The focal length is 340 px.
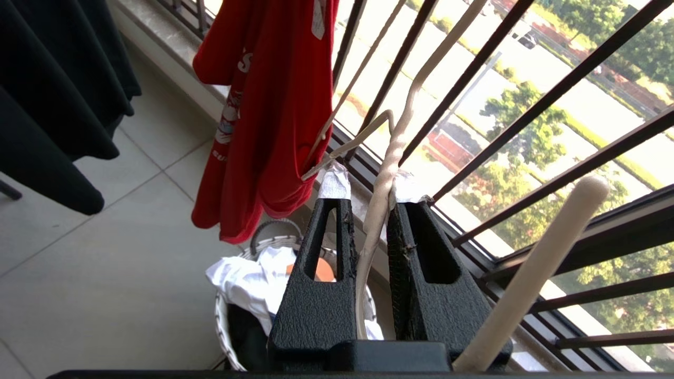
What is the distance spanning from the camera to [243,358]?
27.88 inches

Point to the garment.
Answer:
(263, 105)

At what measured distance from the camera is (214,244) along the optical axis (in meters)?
1.150

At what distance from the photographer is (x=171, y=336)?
100.1 centimetres
